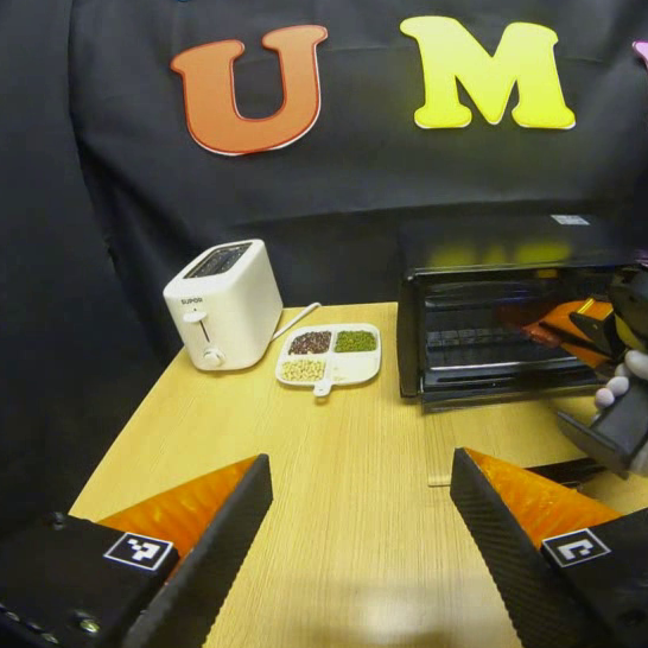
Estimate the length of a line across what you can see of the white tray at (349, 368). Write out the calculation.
True size ≈ 15.1 cm
Edge pixels: (276, 364), (380, 356)
Size in the image = √((380 - 276)² + (364 - 356)²) = 104 px
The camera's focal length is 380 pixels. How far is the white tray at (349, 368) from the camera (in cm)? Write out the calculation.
Distance = focal length × true size / size in the image = 380 × 15.1 / 104 = 55.2 cm
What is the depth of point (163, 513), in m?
0.088
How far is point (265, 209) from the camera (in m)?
0.682
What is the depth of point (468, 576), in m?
0.238
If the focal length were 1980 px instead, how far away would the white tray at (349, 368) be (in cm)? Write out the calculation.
Distance = focal length × true size / size in the image = 1980 × 15.1 / 104 = 287.5 cm
